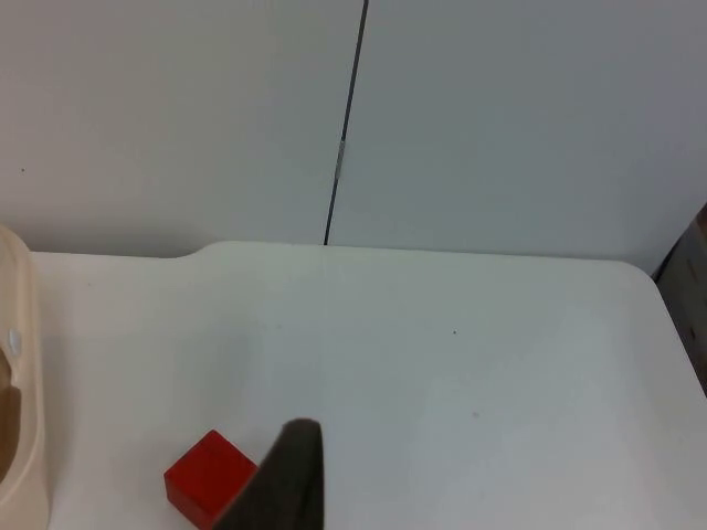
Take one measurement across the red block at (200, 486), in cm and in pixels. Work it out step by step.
Real size ≈ 6.4 cm
Edge pixels: (179, 510), (236, 446)
Apparent size = √((236 − 179)² + (510 − 446)²) = 86 px
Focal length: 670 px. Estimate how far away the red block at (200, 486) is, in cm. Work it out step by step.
Distance from the camera = focal length × real size ÷ apparent size = 670 × 6.4 ÷ 86 = 49.9 cm
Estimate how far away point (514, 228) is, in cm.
73.5
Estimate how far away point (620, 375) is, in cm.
67.4
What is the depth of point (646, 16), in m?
0.551
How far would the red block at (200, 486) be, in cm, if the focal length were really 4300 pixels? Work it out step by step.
Distance from the camera = focal length × real size ÷ apparent size = 4300 × 6.4 ÷ 86 = 320.0 cm
